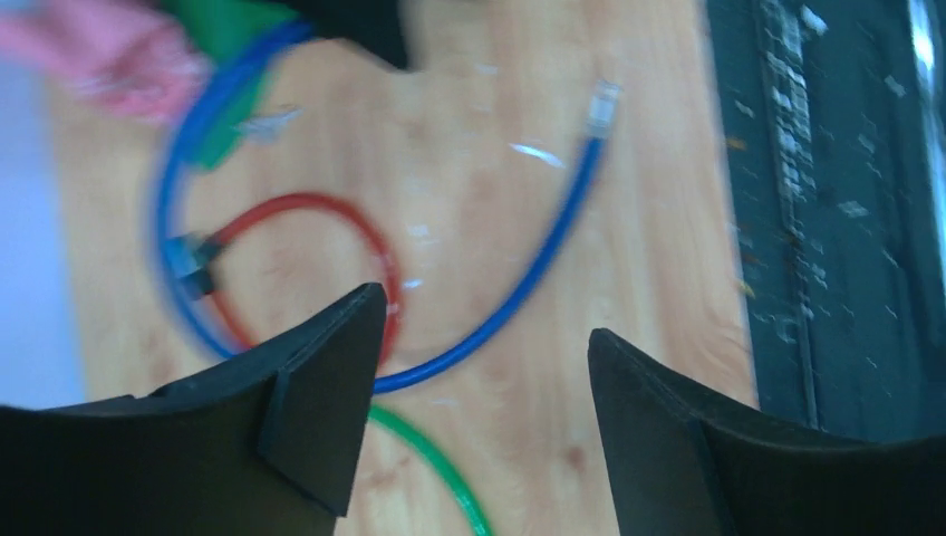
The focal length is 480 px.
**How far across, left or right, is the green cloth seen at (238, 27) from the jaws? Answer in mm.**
Something like 215 mm left.

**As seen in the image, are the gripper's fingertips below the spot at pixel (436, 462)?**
No.

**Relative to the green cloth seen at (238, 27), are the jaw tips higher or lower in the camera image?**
The jaw tips are lower in the camera image.

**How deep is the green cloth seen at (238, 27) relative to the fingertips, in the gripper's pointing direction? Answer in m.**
That'd be 0.339 m.

